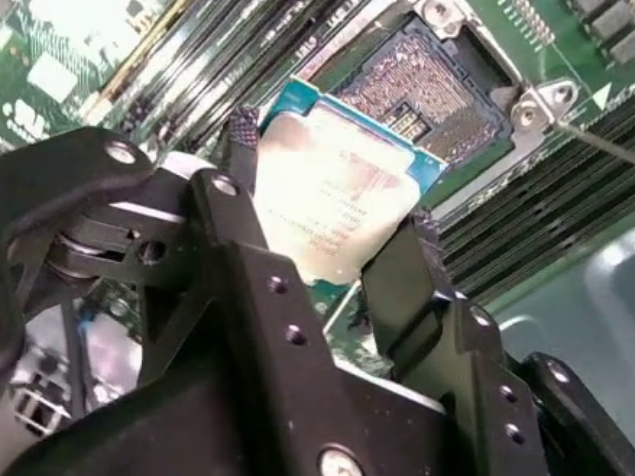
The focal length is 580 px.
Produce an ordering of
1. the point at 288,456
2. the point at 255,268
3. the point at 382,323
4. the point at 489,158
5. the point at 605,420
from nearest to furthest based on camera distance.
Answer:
the point at 288,456 < the point at 255,268 < the point at 605,420 < the point at 382,323 < the point at 489,158

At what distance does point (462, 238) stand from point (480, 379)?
130 mm

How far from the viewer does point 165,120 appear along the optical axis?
0.19 metres

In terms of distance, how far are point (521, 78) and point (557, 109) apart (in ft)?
0.06

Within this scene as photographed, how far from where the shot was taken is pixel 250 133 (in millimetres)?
133

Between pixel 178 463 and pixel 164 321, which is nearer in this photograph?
pixel 178 463

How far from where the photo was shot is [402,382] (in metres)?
0.12

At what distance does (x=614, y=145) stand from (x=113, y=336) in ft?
0.73

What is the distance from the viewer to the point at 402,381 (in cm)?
12.1

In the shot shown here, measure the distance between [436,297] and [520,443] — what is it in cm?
4.4

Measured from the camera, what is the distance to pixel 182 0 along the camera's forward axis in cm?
17.2

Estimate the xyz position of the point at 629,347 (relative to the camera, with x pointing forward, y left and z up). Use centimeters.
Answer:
(19.3, -10.2, -3.6)

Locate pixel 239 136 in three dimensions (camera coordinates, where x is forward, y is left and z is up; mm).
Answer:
(131, 18, 23)

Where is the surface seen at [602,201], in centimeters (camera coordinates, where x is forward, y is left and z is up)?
(21.2, -10.2, 1.3)

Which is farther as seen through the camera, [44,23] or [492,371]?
[44,23]

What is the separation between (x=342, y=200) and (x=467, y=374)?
6.1cm

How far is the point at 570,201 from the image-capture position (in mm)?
212

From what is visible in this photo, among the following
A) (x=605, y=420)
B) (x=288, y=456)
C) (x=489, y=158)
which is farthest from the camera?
(x=489, y=158)

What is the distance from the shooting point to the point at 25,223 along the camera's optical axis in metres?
0.08

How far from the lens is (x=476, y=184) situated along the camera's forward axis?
0.681ft

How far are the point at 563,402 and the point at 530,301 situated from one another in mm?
131

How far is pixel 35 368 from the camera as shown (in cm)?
26.6

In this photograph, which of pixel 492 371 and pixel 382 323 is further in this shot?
pixel 382 323
